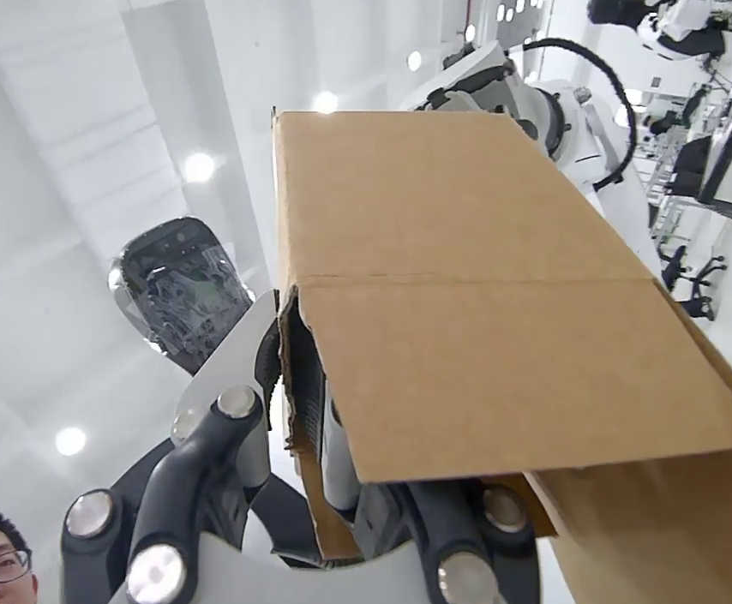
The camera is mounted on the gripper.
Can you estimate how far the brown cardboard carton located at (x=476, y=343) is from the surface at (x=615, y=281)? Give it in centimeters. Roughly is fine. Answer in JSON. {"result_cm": 4}
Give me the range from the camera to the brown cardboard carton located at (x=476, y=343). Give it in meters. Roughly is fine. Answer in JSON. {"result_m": 0.08}
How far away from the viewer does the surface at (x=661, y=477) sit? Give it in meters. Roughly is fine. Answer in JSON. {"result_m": 0.09}
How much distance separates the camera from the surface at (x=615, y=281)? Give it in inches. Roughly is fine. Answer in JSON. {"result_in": 4}
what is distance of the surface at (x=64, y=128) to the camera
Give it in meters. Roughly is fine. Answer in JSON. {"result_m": 3.28}
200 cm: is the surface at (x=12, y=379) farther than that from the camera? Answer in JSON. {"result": true}
